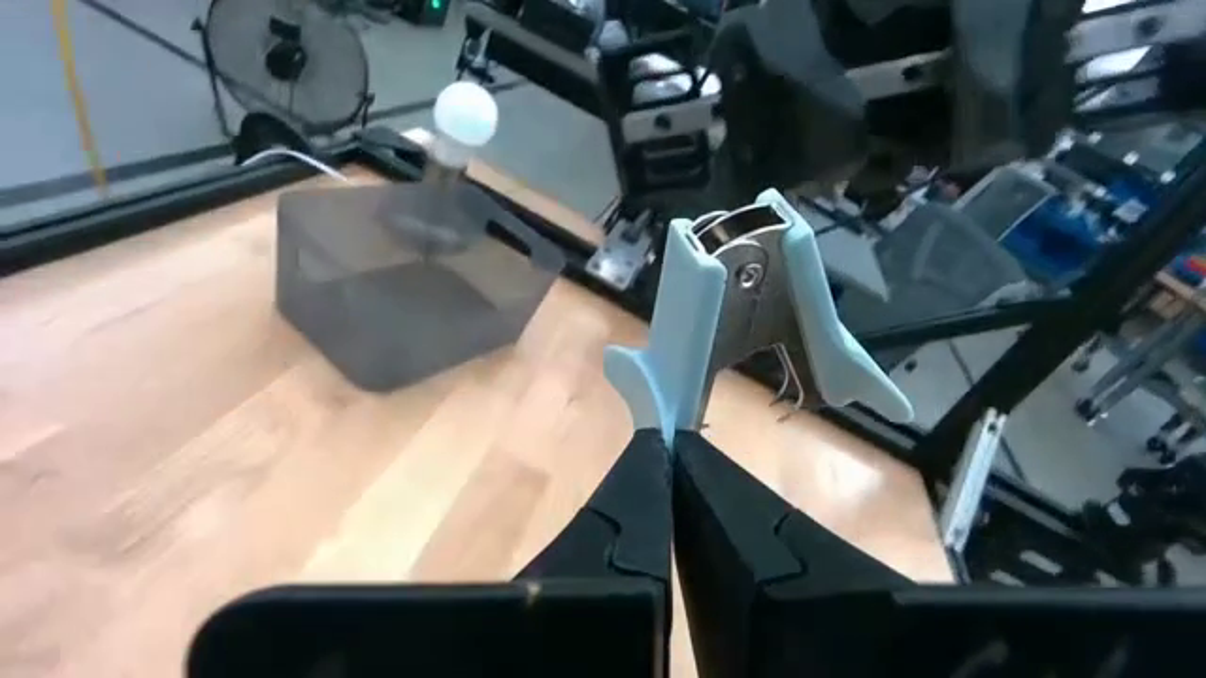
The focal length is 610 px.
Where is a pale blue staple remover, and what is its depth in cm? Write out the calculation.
Pixel: (743, 292)
Edges: (630, 411), (830, 298)
Size in pixels = √((830 - 630)² + (411 - 298)²) = 230 px
Actual size ≈ 4.4 cm
Depth = focal length × actual size / size in pixels = 610 × 4.4 / 230 = 11.7 cm
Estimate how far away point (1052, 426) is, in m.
3.538
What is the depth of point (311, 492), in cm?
34.1
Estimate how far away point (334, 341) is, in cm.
41.0
